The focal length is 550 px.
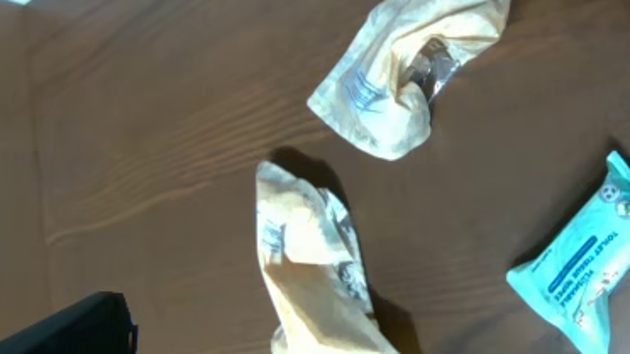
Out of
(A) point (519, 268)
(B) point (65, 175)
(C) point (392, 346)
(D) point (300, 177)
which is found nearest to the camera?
(A) point (519, 268)

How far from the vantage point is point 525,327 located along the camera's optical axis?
0.407 m

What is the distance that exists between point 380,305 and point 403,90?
187mm

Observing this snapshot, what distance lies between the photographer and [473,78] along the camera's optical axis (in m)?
0.436

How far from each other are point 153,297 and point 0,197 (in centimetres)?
25.6

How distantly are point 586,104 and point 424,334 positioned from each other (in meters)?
0.225

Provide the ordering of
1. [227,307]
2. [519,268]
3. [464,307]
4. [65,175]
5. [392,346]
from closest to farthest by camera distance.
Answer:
[519,268] → [464,307] → [392,346] → [227,307] → [65,175]

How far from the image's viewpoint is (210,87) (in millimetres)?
609

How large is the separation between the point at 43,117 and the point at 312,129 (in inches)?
17.37

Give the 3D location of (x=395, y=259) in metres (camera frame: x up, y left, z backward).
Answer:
(-0.070, -0.070, -0.473)

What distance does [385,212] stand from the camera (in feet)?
1.574

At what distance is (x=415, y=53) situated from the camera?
422 mm

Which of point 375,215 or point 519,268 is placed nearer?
point 519,268

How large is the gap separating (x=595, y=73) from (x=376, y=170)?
198 mm

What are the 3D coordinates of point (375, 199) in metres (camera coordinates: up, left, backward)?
(-0.019, -0.054, -0.486)

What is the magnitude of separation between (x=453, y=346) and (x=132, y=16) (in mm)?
531

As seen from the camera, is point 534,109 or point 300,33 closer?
point 534,109

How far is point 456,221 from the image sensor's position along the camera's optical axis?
0.442 metres

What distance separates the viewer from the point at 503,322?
41.7 cm

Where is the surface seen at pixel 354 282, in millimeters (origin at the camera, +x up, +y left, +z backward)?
(-91, -36, -487)

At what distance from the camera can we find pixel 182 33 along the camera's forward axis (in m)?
0.638

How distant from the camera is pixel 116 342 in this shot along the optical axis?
9.8cm
